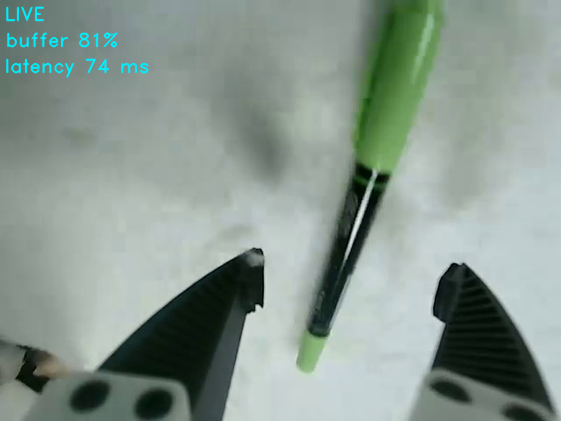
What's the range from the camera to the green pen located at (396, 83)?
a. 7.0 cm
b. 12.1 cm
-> b.
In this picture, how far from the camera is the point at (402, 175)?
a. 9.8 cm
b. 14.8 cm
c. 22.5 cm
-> b.
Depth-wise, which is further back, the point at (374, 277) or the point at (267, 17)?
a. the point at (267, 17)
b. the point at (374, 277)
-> b.
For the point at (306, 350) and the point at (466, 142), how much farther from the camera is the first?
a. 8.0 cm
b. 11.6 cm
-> a.
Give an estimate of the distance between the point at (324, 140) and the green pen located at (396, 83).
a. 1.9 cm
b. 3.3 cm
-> b.
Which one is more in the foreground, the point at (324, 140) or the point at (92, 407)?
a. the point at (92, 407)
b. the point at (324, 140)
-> a.
